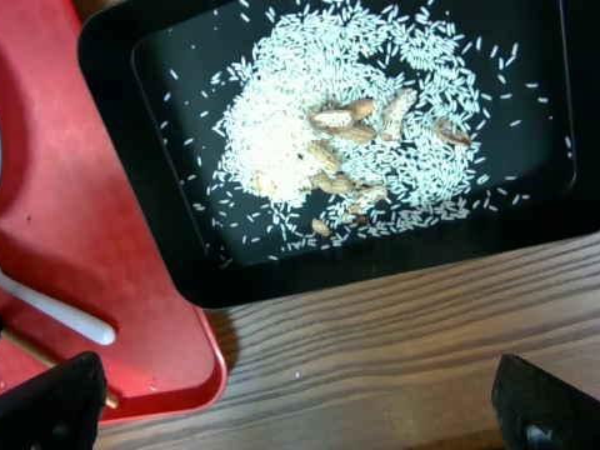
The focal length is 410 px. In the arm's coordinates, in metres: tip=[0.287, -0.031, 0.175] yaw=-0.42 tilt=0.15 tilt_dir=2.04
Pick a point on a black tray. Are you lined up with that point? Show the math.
Black tray: at (575, 55)
Where the gripper would land: (332, 188)
Gap right in the picture ≈ 0.129 m
Gap up in the picture ≈ 0.079 m
Picture right, in the arm's axes = (cos(yaw), sin(yaw)) = (cos(-0.42), sin(-0.42)) = (0.913, -0.408)
Picture up, in the arm's axes = (-sin(yaw), cos(yaw)) = (0.408, 0.913)
Move = gap right × picture right + gap up × picture up = 0.129 × (0.913, -0.408) + 0.079 × (0.408, 0.913) = (0.150, 0.019) m
New position = tip + move = (0.287, -0.031) + (0.150, 0.019) = (0.437, -0.012) m
Length of the move = √(0.150² + 0.019²) = 0.151 m
Lined up (within 0.02 m)? 0.151 ≥ 0.02, so no
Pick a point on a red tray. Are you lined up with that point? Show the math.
Red tray: at (61, 230)
Where the gripper would land: (332, 188)
Gap right in the picture ≈ -0.205 m
Gap up in the picture ≈ -0.043 m
Picture right, in the arm's axes = (cos(yaw), sin(yaw)) = (cos(-0.42), sin(-0.42)) = (0.913, -0.408)
Picture up, in the arm's axes = (-sin(yaw), cos(yaw)) = (0.408, 0.913)
Move = gap right × picture right + gap up × picture up = -0.205 × (0.913, -0.408) + (-0.043) × (0.408, 0.913) = (-0.205, 0.044) m
New position = tip + move = (0.287, -0.031) + (-0.205, 0.044) = (0.082, 0.013) m
Length of the move = √((-0.205)² + 0.044²) = 0.210 m
Lined up (within 0.02 m)? 0.210 ≥ 0.02, so no
